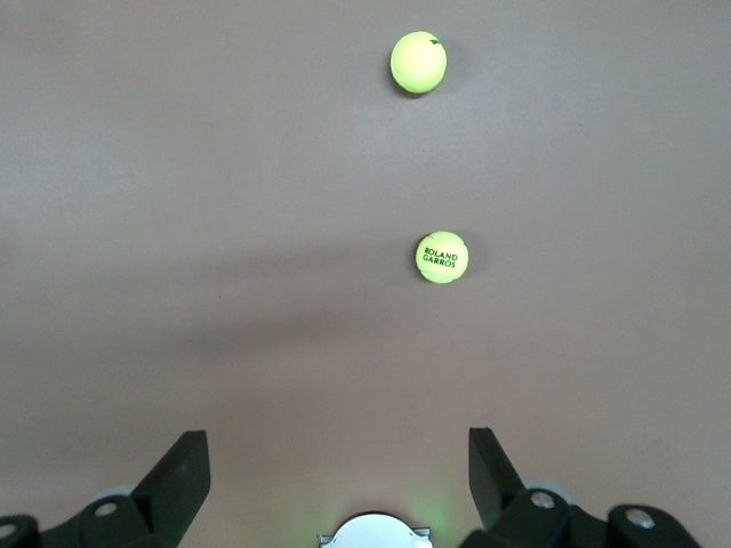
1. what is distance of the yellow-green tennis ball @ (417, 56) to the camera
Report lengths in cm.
Approximately 51.6 cm.
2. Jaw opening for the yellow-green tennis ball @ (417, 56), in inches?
2.6 in or so.
